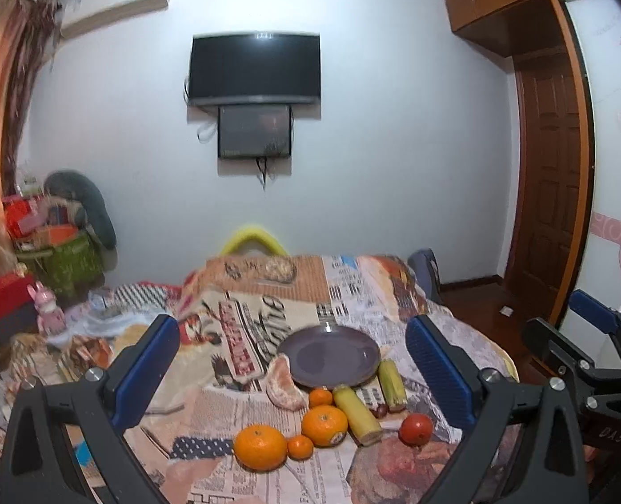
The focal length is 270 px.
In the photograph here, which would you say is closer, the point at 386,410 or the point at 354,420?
the point at 354,420

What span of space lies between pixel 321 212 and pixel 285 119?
0.58m

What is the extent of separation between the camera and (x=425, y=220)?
176.1 centimetres

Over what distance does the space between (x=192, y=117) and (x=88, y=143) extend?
722 millimetres

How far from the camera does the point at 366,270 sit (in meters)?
0.84

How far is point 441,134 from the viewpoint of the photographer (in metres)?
1.59

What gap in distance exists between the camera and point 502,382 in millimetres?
66

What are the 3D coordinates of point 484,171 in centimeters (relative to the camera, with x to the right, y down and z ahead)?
(136.9, -60.2, 174.6)

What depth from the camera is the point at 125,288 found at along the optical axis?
0.89m

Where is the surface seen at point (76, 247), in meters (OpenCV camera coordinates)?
(-1.288, -0.008, 1.097)

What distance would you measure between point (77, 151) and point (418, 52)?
234.3 centimetres

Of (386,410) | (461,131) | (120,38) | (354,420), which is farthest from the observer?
(461,131)

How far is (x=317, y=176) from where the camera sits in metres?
1.53

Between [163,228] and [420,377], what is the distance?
1512mm

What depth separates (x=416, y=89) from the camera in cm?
146.5

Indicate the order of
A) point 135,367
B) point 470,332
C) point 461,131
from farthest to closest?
point 461,131, point 470,332, point 135,367

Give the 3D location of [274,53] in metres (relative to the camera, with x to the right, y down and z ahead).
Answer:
(-0.180, -1.090, 1.203)

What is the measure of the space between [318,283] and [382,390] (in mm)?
432

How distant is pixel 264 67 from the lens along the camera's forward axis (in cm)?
122.1

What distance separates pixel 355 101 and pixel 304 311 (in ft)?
4.30

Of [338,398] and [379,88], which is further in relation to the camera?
[379,88]

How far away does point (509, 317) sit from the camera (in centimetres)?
158.6

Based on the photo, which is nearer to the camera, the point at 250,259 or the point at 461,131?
the point at 250,259
